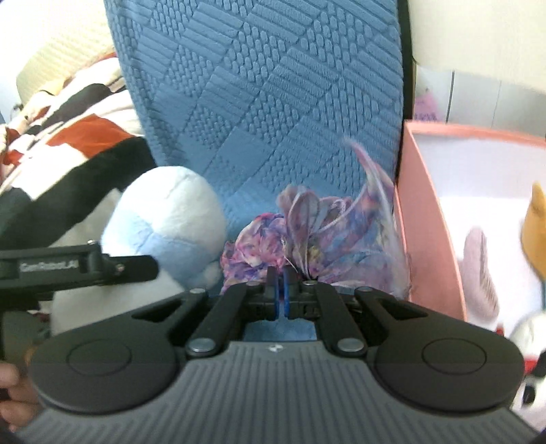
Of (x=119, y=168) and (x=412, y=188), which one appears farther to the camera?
(x=119, y=168)

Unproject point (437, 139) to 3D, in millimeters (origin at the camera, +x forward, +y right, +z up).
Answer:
(233, 180, 88)

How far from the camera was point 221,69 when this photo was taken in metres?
0.246

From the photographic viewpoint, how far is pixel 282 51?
21.9cm

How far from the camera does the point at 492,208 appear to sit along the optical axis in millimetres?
264

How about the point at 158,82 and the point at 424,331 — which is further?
the point at 158,82

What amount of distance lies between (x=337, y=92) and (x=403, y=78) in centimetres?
7.4

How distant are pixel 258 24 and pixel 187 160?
0.671ft

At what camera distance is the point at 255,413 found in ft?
0.120

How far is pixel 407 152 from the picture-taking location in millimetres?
232

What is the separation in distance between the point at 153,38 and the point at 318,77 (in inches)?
8.35

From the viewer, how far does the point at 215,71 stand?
9.78 inches

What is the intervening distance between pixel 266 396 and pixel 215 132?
305mm

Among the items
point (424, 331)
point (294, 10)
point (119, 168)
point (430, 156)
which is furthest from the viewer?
point (119, 168)

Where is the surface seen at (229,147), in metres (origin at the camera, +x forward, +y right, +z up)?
(0.308, -0.060, 0.088)

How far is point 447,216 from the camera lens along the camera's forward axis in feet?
0.906

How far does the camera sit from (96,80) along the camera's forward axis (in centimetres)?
47.6
